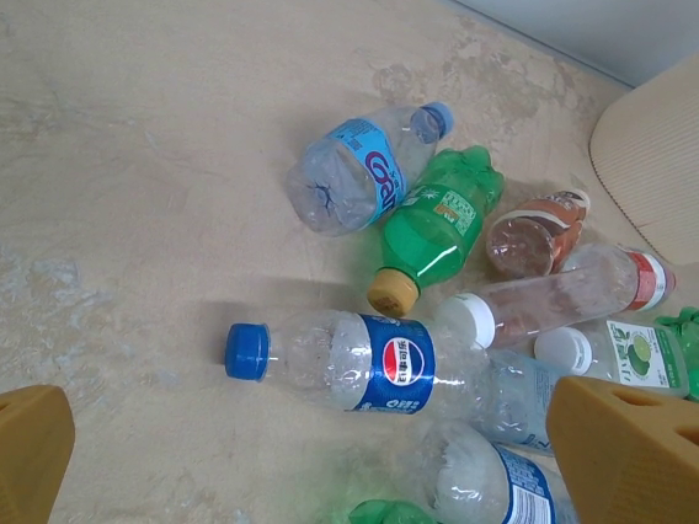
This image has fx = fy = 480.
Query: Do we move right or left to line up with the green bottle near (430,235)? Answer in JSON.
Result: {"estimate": "right"}
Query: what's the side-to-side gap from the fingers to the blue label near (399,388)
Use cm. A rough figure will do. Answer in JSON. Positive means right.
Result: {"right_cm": 5}
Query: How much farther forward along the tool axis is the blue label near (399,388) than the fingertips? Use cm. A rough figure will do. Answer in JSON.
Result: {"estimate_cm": 13}
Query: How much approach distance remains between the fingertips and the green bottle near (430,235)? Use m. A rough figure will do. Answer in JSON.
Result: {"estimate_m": 0.22}
